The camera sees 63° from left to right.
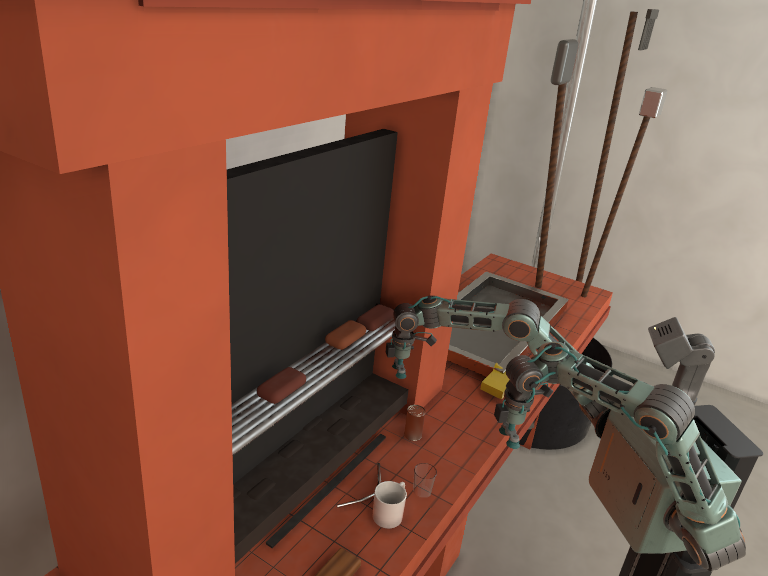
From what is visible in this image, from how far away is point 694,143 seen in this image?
3.772 metres

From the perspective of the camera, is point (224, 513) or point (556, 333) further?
point (556, 333)

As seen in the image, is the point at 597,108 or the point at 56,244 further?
the point at 597,108

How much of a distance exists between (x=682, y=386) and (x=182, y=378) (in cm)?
113.7

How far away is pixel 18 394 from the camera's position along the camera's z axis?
1.989 meters

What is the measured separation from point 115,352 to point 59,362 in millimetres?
199

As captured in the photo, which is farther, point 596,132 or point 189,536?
point 596,132

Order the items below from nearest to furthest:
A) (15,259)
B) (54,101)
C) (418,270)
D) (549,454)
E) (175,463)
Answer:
(54,101) → (15,259) → (175,463) → (418,270) → (549,454)

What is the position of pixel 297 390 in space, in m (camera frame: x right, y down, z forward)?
(-0.229, 0.271, 1.654)

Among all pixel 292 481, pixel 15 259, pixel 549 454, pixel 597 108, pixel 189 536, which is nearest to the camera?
pixel 15 259

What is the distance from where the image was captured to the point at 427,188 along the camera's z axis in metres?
1.849

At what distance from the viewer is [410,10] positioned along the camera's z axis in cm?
136.4

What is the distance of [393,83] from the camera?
55.14 inches

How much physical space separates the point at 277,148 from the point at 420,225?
3.346 ft

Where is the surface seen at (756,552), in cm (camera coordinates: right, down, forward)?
(175.3, 124.5, 294.3)

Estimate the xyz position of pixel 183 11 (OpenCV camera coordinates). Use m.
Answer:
(-0.283, -0.390, 0.881)

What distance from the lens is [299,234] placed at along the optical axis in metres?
1.590

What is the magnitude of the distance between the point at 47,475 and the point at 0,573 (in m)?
1.146

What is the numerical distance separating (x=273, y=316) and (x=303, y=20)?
2.500 ft

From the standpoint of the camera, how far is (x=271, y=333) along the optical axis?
1.626 metres

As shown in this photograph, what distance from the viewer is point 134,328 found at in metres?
0.992

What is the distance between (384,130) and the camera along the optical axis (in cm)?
184.0

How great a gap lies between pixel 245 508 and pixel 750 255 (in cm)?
347.8
